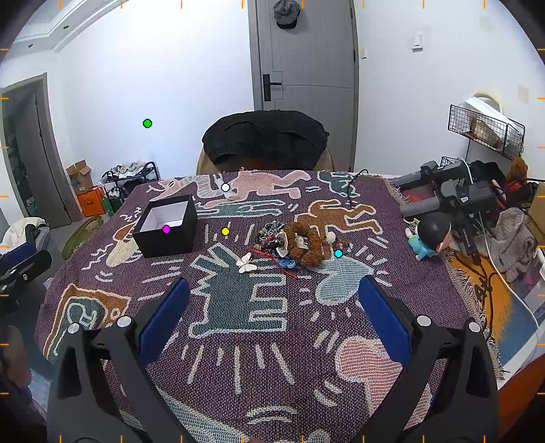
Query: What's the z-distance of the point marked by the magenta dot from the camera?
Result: 32.4 cm.
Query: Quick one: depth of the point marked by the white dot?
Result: 55.6 cm.
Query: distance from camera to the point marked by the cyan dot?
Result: 33.5 cm.
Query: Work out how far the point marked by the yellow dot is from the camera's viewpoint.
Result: 40.7 cm.
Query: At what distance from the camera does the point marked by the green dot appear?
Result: 157.9 cm.
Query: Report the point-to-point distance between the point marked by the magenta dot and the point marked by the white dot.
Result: 25.9 cm.
